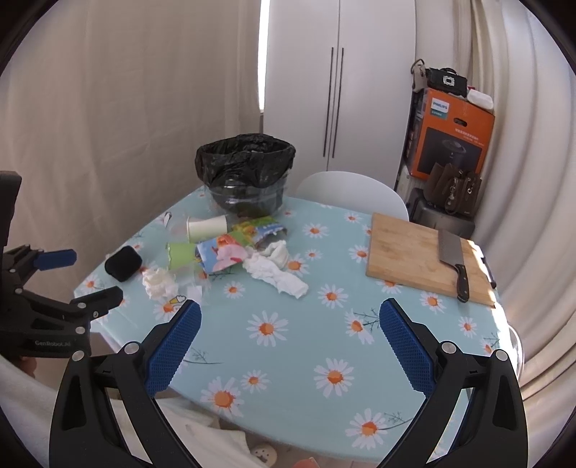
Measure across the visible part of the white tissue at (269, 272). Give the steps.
Physical size ≈ 12.7 cm
Opposite edges: (245, 259), (305, 293)
Size in pixels = √((305 − 245)² + (293 − 259)²) = 69 px
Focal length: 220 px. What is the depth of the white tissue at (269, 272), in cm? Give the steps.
Depth = focal length × physical size ÷ size in pixels = 220 × 12.7 ÷ 69 = 40.5 cm
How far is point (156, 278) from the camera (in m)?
0.345
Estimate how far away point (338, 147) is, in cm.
137.9
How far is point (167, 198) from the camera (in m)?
0.843
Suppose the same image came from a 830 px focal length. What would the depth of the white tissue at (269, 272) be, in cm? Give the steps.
Depth = focal length × physical size ÷ size in pixels = 830 × 12.7 ÷ 69 = 152.8 cm
